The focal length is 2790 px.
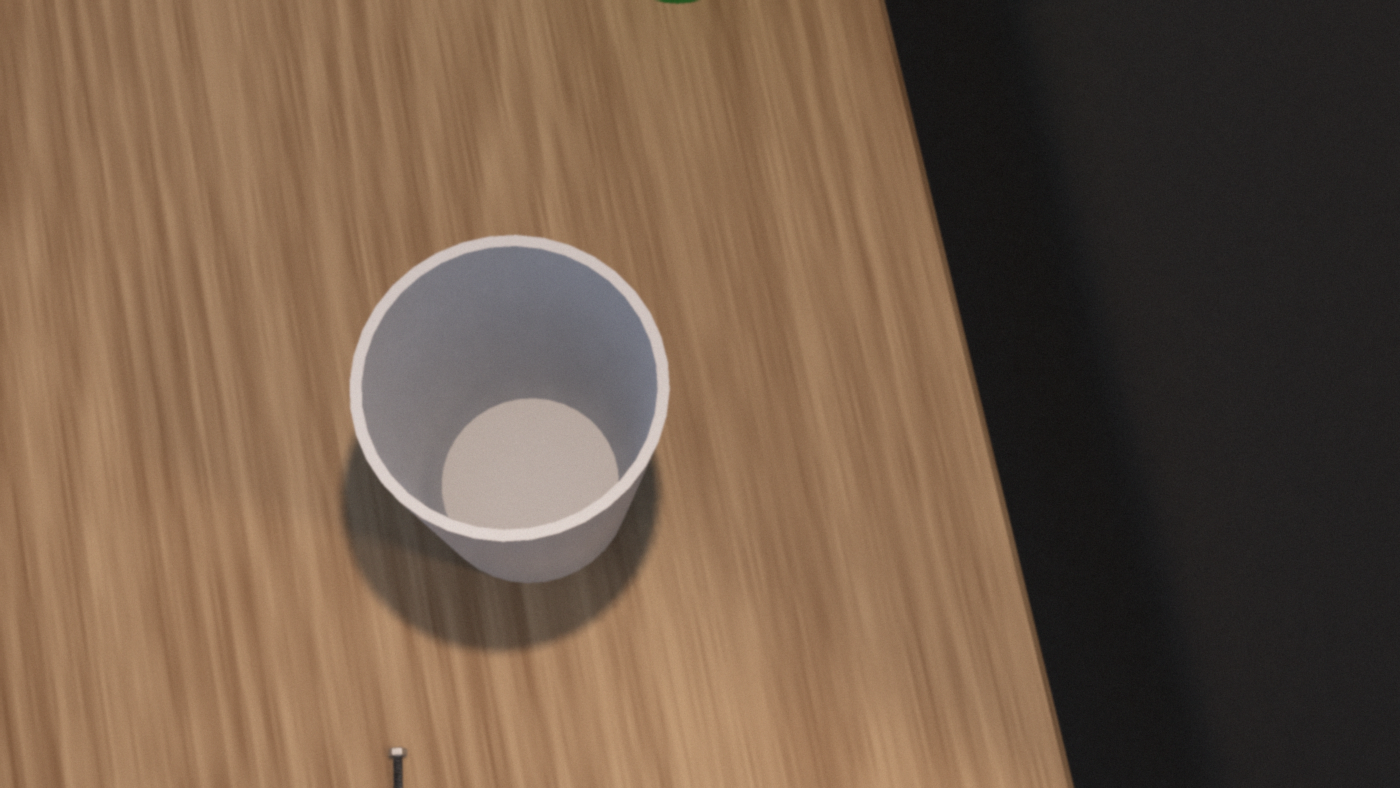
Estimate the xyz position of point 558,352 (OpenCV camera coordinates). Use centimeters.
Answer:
(-4.0, -1.2, 78.6)

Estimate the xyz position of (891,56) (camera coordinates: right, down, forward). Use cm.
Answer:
(5.9, -10.3, 85.5)

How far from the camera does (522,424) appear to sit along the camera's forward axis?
0.817 meters

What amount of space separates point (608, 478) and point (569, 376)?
35mm

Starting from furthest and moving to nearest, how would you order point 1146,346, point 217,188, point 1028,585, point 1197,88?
point 1028,585
point 217,188
point 1146,346
point 1197,88

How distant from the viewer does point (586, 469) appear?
81.3 cm

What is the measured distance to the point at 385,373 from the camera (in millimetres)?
739

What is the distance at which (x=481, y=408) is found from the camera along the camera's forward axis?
815 millimetres

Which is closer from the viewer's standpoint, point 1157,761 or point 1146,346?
point 1146,346

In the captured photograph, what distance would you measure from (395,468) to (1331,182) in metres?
0.272

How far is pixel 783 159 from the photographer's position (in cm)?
84.5

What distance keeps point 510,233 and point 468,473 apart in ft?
0.251

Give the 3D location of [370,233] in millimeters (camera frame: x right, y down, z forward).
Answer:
(-99, -48, 838)

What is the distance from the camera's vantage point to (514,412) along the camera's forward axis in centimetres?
81.8

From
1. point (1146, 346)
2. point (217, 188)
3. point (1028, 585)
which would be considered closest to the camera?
point (1146, 346)

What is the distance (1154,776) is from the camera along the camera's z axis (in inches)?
34.66

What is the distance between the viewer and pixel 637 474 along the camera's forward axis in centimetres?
71.1

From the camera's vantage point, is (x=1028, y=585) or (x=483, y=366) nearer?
(x=483, y=366)

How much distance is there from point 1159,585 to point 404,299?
9.60 inches

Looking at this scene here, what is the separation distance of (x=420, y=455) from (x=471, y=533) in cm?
8.3

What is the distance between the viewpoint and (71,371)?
825 millimetres

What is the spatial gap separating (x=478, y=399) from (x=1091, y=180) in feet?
0.617
